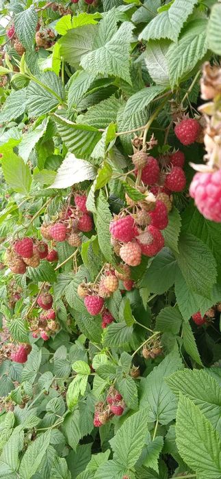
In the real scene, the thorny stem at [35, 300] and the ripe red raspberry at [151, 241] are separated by 11 inches, point to point.
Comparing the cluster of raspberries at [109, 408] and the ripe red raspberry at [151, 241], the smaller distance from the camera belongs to the ripe red raspberry.
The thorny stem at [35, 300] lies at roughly 29 inches from the camera.
